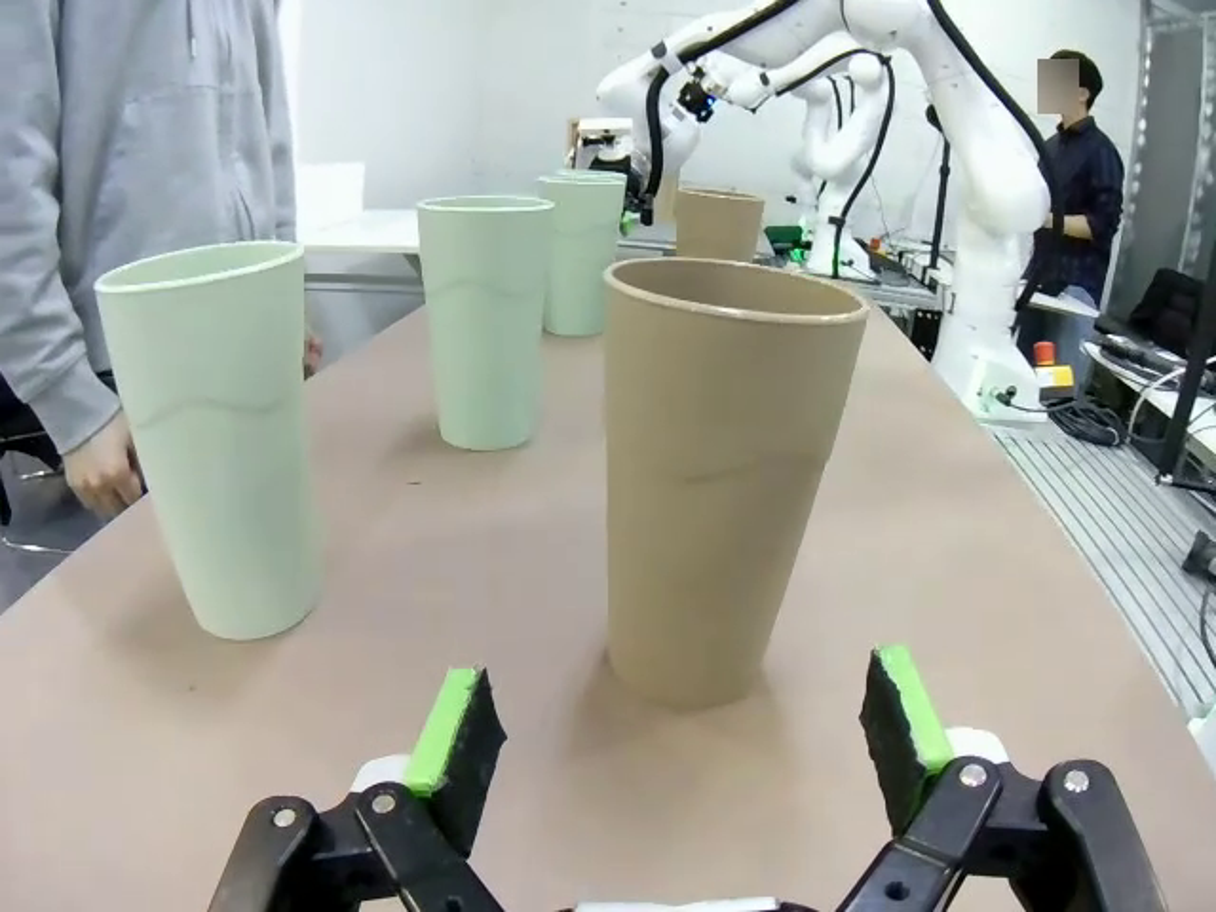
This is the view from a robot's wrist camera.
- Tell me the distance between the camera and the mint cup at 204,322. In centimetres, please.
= 20
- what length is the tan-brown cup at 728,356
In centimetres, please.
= 17
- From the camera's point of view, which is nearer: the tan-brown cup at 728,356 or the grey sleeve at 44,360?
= tan-brown cup
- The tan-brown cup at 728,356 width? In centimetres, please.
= 7
